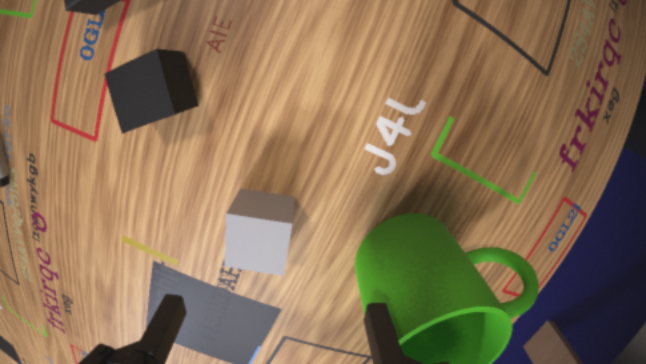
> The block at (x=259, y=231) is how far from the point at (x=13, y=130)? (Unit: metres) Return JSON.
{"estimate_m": 0.229}
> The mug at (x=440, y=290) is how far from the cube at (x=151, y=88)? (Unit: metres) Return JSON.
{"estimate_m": 0.162}
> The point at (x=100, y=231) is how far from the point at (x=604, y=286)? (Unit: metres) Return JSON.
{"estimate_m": 2.480}
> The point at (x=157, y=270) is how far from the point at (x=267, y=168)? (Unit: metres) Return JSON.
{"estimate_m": 0.122}
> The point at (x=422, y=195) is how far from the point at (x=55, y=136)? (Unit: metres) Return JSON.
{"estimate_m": 0.263}
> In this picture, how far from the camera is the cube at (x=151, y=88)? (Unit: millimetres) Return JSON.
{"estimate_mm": 121}
